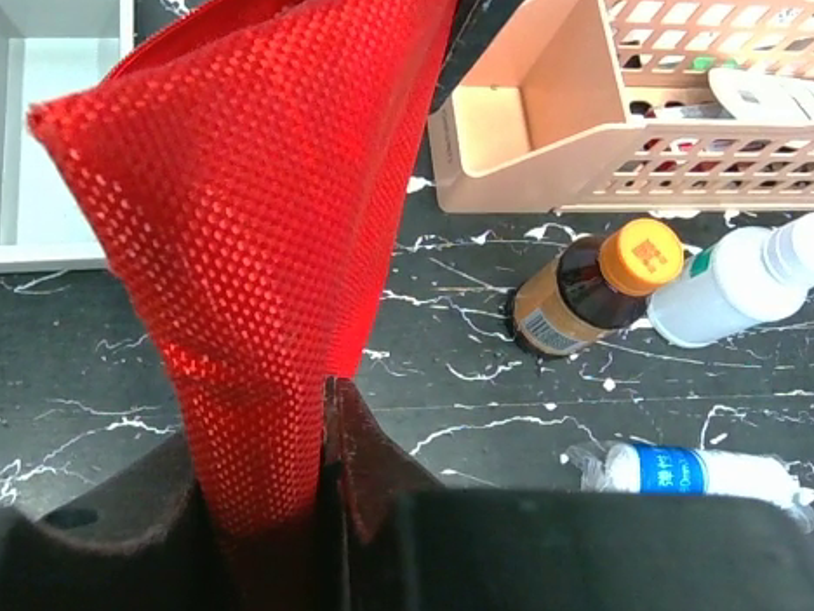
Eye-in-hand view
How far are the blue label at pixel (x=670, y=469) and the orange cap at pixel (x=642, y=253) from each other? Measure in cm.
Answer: It comes to 11.2 cm.
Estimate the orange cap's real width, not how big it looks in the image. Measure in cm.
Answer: That'd be about 3.3 cm.
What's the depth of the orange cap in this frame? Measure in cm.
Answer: About 27.3 cm from the camera.
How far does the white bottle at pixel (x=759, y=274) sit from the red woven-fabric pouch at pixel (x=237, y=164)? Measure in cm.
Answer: ~31.7 cm
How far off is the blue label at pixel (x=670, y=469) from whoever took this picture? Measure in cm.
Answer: The camera is 31.7 cm from the blue label at pixel (x=670, y=469).
